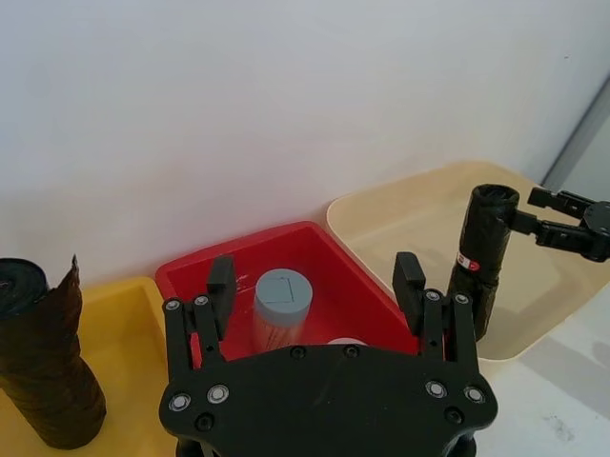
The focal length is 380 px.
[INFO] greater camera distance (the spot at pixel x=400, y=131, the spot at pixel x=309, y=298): The spot at pixel x=400, y=131
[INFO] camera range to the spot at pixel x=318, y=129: 375 millimeters
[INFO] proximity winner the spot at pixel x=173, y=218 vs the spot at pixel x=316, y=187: The spot at pixel x=173, y=218
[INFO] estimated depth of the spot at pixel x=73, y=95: 241 millimeters
